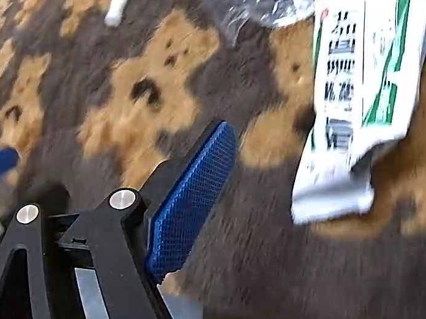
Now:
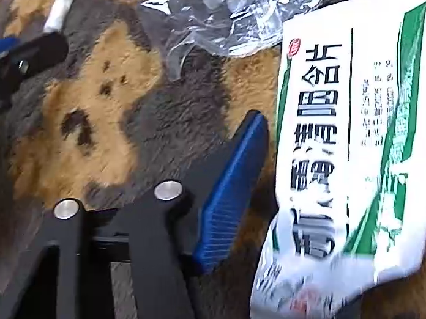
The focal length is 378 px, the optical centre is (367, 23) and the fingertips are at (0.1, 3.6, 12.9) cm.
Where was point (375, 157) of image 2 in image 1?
[379, 73]
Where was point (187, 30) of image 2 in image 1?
[242, 8]
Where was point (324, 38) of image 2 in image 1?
[345, 7]
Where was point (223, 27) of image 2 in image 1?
[268, 6]
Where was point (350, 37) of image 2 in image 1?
[363, 6]
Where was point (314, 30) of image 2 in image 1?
[337, 3]
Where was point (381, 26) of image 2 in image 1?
out of view
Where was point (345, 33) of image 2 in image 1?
[360, 4]
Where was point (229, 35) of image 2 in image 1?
[273, 12]
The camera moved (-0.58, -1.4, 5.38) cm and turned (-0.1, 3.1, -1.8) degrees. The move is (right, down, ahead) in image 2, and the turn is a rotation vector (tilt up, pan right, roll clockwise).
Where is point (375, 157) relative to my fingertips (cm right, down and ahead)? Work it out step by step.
In image 1: (379, 73)
Lens distortion: small
Without the rotation = (379, 73) rotated by (0.1, -3.1, 1.8) degrees = (357, 72)
Parallax in y = 72 - 157 = -85 px
Pixels from centre = 72 - 23 = 49 px
Depth = (focal length * move down - pixels from centre * move ahead) / parallax = (378 * (-1.4) - 49 * 5.38) / (-85) = (-529.2 - 263.62) / (-85) = -792.82 / (-85) = 9.3 cm
Right of the camera ≈ 0.2 cm
Down from the camera ≈ 3.5 cm
From the fingertips = (right, down, depth) - fingertips = (0.2, 3.5, 9.3) - (0.1, 3.6, 12.9) = (0.1, -0.1, -3.6) cm
Between the fingers? maybe
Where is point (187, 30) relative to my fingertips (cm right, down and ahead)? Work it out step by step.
In image 1: (242, 8)
Lens distortion: too large to triangulate
Estimated depth ≈ 14.4 cm
Right of the camera ≈ -7.4 cm
Down from the camera ≈ 0.3 cm
From the fingertips = (right, down, depth) - fingertips = (-7.4, 0.3, 14.4) - (0.1, 3.6, 12.9) = (-7.5, -3.3, 1.5) cm
Between the fingers? no
